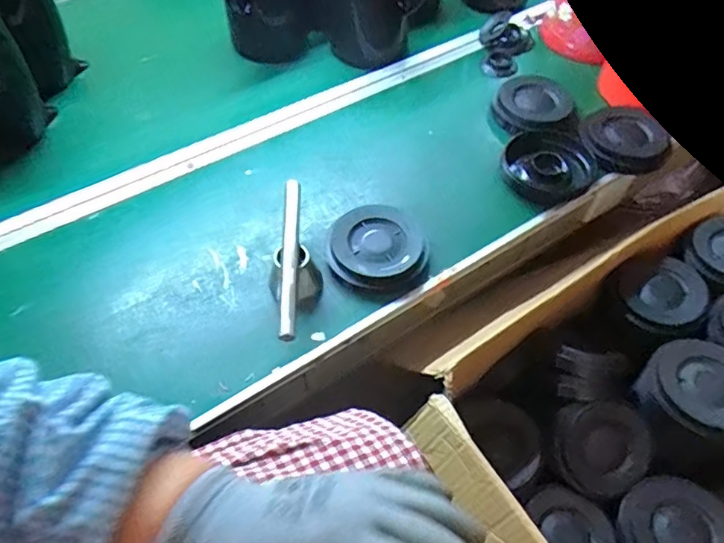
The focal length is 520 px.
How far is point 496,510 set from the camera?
1.678ft

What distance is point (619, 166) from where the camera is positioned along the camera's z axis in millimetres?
720

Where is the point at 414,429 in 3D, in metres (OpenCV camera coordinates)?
(0.058, 0.176, 0.580)

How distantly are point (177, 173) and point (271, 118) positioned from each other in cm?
16.5

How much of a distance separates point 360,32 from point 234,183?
1.184ft

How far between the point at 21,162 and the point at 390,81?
55.4 centimetres

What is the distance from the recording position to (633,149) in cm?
72.6

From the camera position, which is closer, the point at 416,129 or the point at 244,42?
the point at 416,129

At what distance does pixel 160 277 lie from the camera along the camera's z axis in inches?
24.38

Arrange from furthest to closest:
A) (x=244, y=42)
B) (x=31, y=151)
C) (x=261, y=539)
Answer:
(x=244, y=42) → (x=31, y=151) → (x=261, y=539)

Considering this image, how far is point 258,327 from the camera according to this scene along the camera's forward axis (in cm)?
58.1

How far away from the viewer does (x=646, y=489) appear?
0.615m

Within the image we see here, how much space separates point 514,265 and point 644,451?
31.6 centimetres

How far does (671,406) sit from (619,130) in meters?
0.387

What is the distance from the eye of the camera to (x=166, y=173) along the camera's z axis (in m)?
0.713

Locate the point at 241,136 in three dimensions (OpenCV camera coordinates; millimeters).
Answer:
(-174, -196, 757)

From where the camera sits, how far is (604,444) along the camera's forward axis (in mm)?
637

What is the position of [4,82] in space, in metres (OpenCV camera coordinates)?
(-0.498, -0.263, 0.727)

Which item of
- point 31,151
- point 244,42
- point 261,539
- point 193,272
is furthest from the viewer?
point 244,42

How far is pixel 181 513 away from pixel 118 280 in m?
0.418

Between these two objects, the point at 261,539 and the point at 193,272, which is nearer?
the point at 261,539

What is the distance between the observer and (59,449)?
0.855 feet

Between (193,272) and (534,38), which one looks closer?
(193,272)
